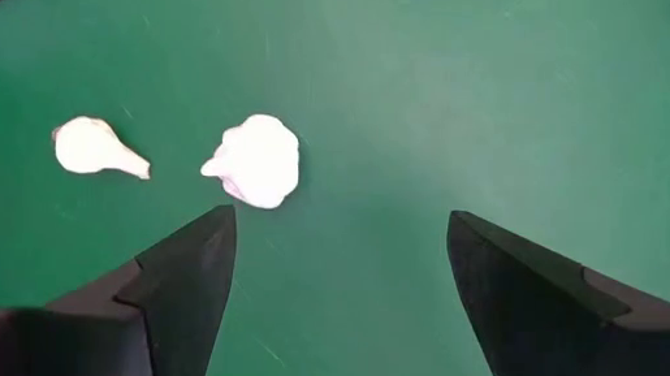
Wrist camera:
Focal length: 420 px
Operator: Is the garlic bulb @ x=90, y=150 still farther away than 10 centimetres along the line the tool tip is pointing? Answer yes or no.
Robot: yes
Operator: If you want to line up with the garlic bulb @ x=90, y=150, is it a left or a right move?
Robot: left
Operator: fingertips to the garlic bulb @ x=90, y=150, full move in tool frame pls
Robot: left 16.0 centimetres, down 4.5 centimetres, forward 17.6 centimetres
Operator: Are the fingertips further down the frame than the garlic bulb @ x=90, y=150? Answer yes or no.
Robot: yes
